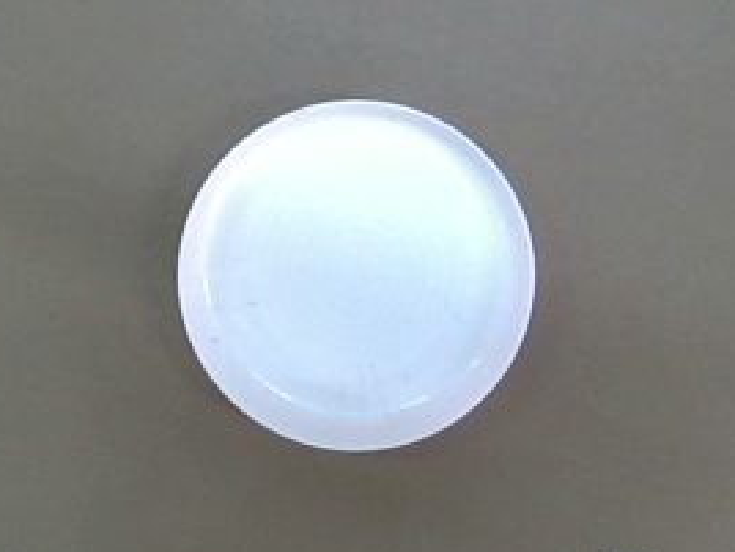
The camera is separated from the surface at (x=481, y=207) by 0.553 m.
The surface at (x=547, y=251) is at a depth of 0.565 m.
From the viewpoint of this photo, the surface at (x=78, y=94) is 0.549 m away.
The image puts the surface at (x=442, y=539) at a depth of 0.596 m.
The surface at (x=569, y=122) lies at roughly 0.552 m from the camera.
